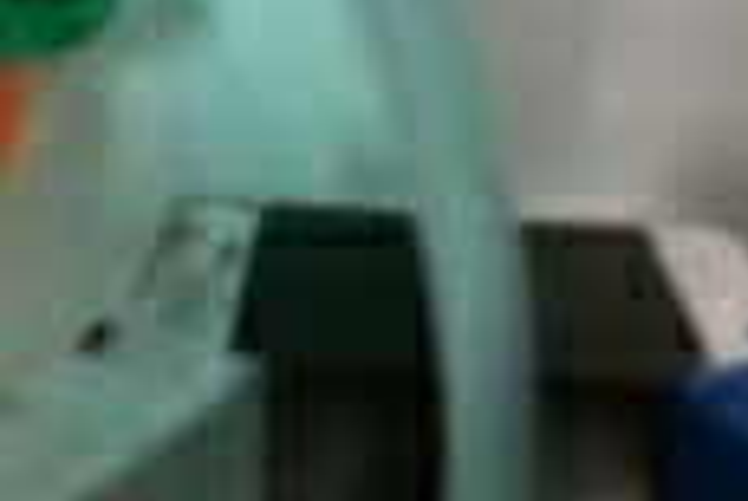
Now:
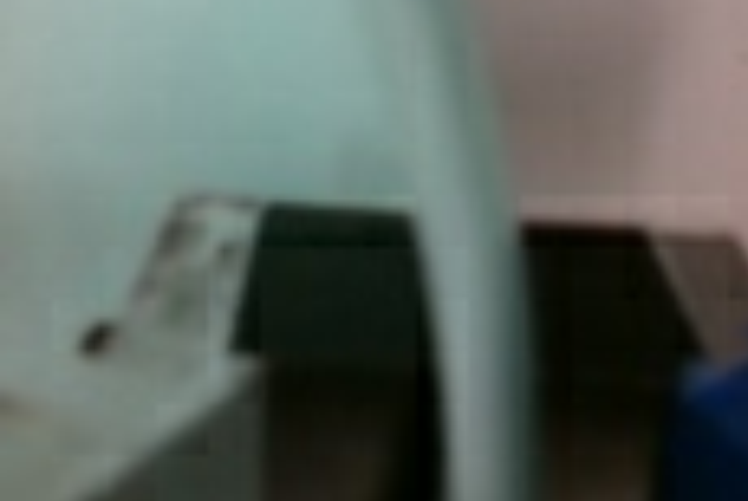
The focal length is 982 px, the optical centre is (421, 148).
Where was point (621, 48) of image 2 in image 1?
out of view
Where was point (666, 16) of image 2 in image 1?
out of view
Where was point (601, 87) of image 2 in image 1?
out of view
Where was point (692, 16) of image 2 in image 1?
out of view
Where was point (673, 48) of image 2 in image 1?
out of view
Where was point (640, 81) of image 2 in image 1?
out of view
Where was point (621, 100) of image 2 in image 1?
out of view
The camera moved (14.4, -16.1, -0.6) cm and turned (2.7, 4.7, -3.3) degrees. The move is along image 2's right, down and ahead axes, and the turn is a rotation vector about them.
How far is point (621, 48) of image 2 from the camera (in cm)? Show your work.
Same point in image 1: out of view, so can't triangulate
Estimated depth ≈ 18.4 cm
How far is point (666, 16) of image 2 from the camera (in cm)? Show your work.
Same point in image 1: out of view, so can't triangulate
Estimated depth ≈ 18.3 cm
